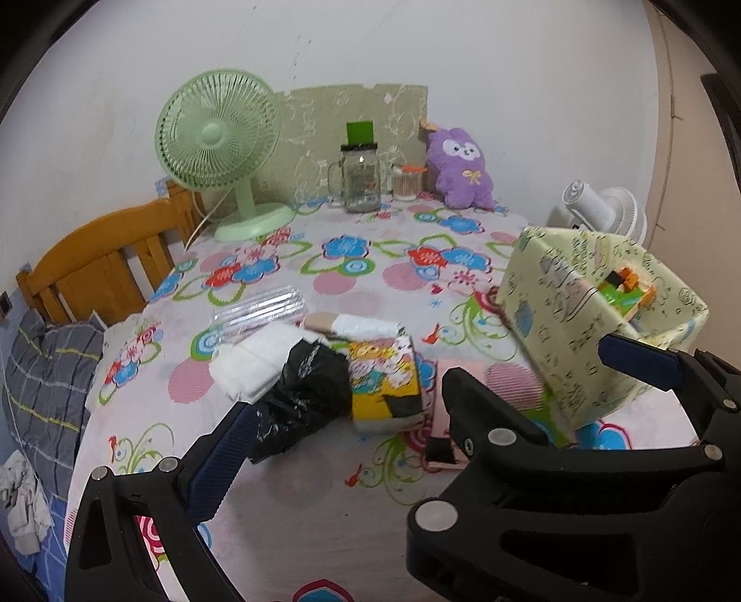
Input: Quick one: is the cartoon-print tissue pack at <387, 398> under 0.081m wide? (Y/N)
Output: Y
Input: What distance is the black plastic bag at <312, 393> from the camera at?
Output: Close to 18.3cm.
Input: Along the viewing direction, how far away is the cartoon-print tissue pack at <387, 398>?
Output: Its depth is about 18.6cm.
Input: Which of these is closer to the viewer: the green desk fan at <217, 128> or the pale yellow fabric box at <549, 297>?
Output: The pale yellow fabric box is in front.
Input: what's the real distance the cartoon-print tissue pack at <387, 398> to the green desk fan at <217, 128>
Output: Roughly 43.3cm.
